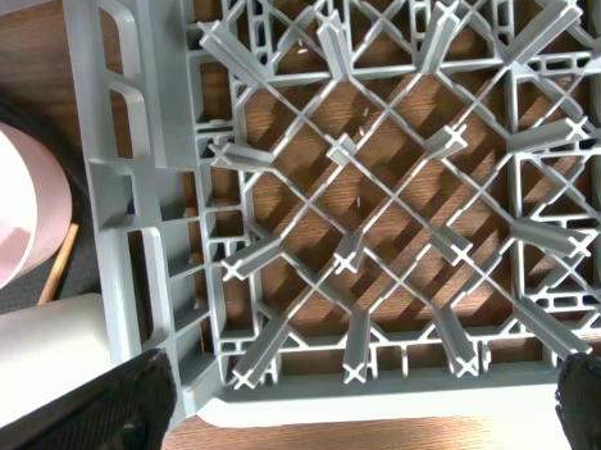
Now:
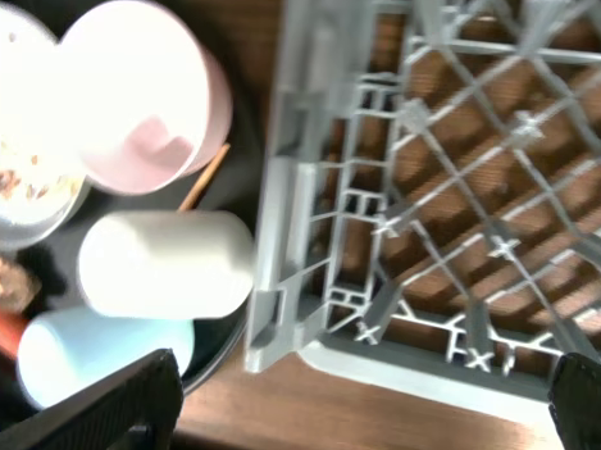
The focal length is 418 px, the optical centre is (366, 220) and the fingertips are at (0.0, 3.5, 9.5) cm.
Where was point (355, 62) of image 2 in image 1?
[188, 114]
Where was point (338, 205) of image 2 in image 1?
[206, 257]
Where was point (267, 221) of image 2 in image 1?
[107, 295]
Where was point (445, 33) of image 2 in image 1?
[263, 72]
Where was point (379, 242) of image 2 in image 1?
[255, 283]
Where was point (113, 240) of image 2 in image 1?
out of view
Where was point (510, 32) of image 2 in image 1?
[324, 60]
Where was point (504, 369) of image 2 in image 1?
[403, 371]
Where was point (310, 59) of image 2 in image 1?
[128, 123]
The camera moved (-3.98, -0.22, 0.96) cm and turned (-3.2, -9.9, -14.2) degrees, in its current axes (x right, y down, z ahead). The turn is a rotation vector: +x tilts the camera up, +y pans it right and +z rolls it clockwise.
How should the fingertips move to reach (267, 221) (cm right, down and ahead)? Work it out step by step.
In image 1: (107, 295)
Lens distortion: small
With the camera's turn undone = (107, 295) rotated by (3.2, 9.9, 14.2) degrees = (192, 215)
Shift in x = 192 − 267 = -75 px
Pixels from centre = 192 − 366 = -174 px
Depth = (focal length × move right − pixels from centre × move ahead) / shift = (418 × (-3.98) − (-174) × 0.96) / (-75) = (-1663.64 − (-167.04)) / (-75) = -1496.6 / (-75) = 20.0 cm
Right of the camera = (x − centre x) × depth / focal length = (267 − 366) × 20.0 / 418 = -4.7 cm
Down from the camera = (y − centre y) × depth / focal length = (221 − 220) × 20.0 / 418 = 0.0 cm
Offset = (right, down, depth) − fingertips = (-4.7, 0.0, 20.0) − (0.0, 3.5, 9.5) = (-4.7, -3.5, 10.5) cm
Is that point where the fingertips would close? no
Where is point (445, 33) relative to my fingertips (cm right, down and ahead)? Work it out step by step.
In image 1: (263, 72)
Lens distortion: small
With the camera's turn undone = (263, 72) rotated by (3.2, 9.9, 14.2) degrees = (377, 36)
Shift in x = 377 − 445 = -68 px
Pixels from centre = 377 − 366 = 11 px
Depth = (focal length × move right − pixels from centre × move ahead) / shift = (418 × (-3.98) − 11 × 0.96) / (-68) = (-1663.64 − 10.56) / (-68) = -1674.2 / (-68) = 24.6 cm
Right of the camera = (x − centre x) × depth / focal length = (445 − 366) × 24.6 / 418 = 4.6 cm
Down from the camera = (y − centre y) × depth / focal length = (33 − 220) × 24.6 / 418 = -11.0 cm
Offset = (right, down, depth) − fingertips = (4.6, -11.0, 24.6) − (0.0, 3.5, 9.5) = (4.6, -14.5, 15.1) cm
Is that point where the fingertips would close? no
